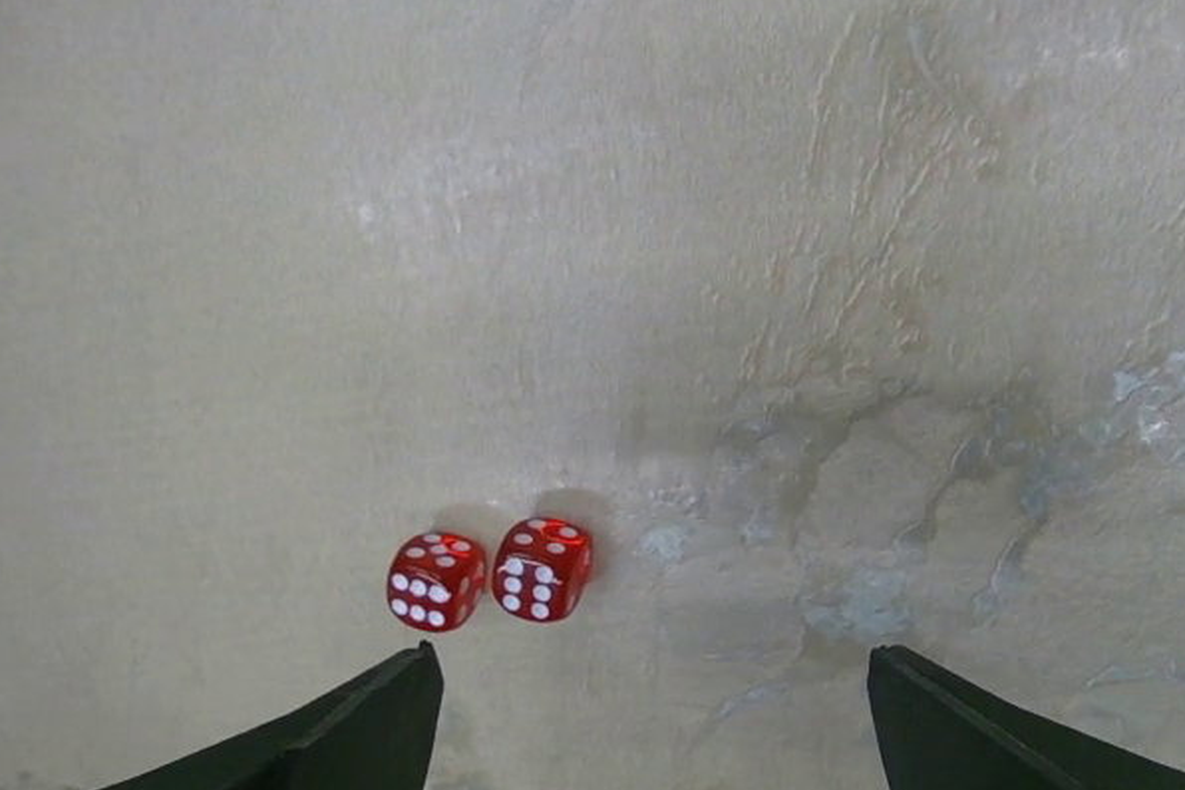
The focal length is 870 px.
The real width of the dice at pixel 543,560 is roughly 2.0 cm.
